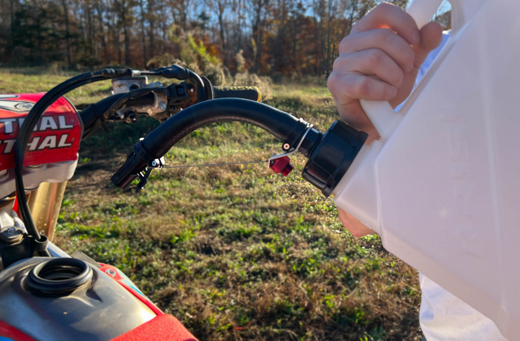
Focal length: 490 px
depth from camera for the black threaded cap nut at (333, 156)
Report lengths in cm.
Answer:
63 cm
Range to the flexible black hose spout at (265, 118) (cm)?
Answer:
66 cm
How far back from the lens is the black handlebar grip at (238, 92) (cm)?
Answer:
90 cm
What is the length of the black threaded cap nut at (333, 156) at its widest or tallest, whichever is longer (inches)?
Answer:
3 in
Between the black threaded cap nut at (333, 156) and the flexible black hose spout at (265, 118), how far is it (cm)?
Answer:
11 cm
